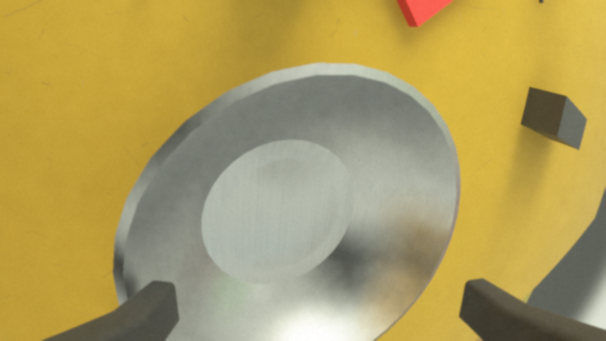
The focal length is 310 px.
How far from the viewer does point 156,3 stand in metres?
0.088

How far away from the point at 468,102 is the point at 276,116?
0.130 meters

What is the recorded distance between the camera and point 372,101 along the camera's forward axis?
0.102 metres

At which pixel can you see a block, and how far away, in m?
[554,117], 0.179 m

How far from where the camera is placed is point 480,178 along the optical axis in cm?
20.2

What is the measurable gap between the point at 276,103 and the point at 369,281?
10.3 centimetres

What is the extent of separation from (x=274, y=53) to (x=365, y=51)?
0.042 m

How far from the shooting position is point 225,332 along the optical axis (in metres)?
0.120

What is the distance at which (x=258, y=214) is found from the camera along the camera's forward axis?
12.9 cm

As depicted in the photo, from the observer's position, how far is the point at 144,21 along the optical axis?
0.088 metres

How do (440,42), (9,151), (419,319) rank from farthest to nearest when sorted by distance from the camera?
1. (419,319)
2. (440,42)
3. (9,151)

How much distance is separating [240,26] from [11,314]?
174mm

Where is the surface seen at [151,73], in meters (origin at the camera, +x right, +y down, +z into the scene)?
(-0.053, -0.034, 0.096)

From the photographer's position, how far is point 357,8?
0.119 metres

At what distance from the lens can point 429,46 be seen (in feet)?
0.465

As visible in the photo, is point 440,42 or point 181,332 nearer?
point 181,332

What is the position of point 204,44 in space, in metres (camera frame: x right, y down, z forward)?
(-0.035, -0.045, 0.100)

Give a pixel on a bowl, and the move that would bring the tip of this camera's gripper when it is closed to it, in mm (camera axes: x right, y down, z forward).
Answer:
(295, 208), offset (-10, -27, 47)

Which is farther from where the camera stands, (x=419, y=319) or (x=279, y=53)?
(x=419, y=319)
